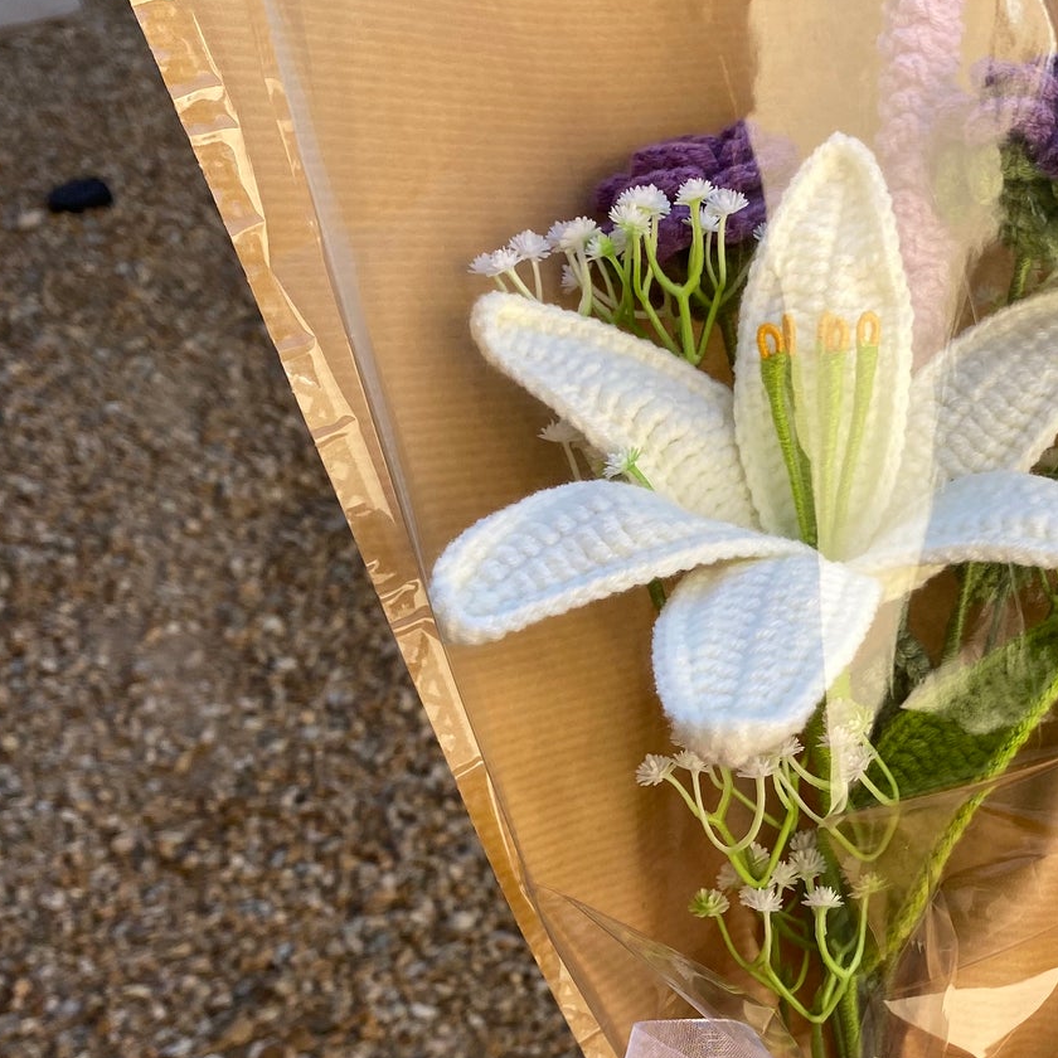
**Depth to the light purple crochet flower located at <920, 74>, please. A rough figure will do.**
50cm.

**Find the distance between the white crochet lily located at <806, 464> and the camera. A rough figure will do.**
49cm.

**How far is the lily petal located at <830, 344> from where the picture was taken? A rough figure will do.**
48cm.

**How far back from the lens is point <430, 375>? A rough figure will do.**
51cm.

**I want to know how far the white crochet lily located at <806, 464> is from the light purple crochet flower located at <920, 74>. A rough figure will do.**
8cm.

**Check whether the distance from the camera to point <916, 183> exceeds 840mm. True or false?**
False.

